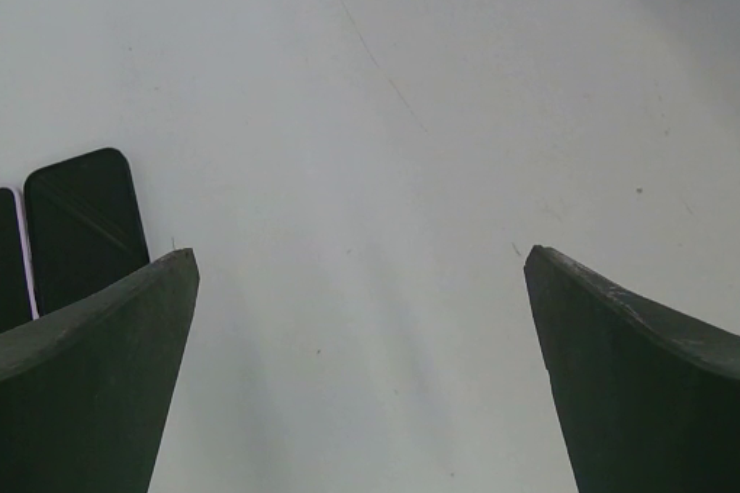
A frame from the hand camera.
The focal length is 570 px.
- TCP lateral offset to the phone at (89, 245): Left 19.5 centimetres
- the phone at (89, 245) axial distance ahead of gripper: 14.7 centimetres
